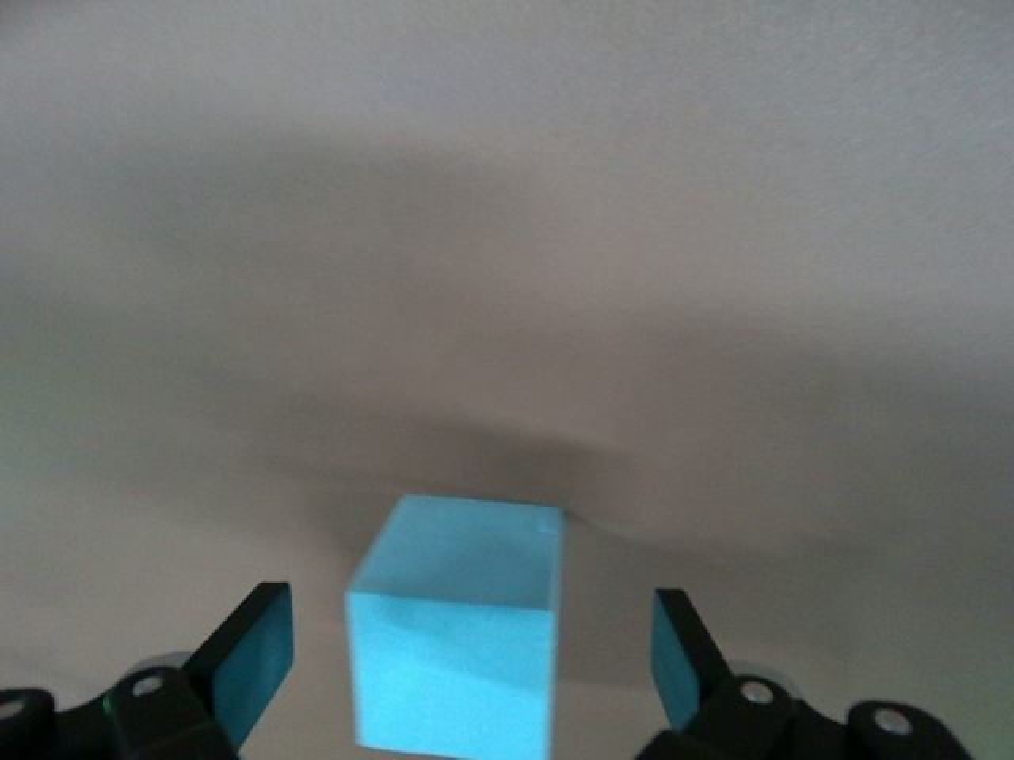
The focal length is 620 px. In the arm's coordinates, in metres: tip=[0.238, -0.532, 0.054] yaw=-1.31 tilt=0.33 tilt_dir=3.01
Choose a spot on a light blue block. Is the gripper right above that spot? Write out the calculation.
Light blue block: pixel (452, 600)
Spot straight below the gripper: (480, 591)
Offset right in the image: about -0.007 m
Offset up in the image: about 0.001 m
Image right, in the arm's axes = (cos(yaw), sin(yaw)) = (cos(-1.31), sin(-1.31)) = (0.258, -0.966)
Image up, in the arm's axes = (-sin(yaw), cos(yaw)) = (0.966, 0.258)
Move = offset right * image right + offset up * image up = -0.007 * (0.258, -0.966) + 0.001 * (0.966, 0.258) = (-0.001, 0.007) m
New position = tip + move = (0.238, -0.532) + (-0.001, 0.007) = (0.237, -0.525) m
Length of the move = sqrt((-0.001)^2 + 0.007^2) = 0.007 m
Lined up (within 0.02 m)? 0.007 < 0.02, so yes
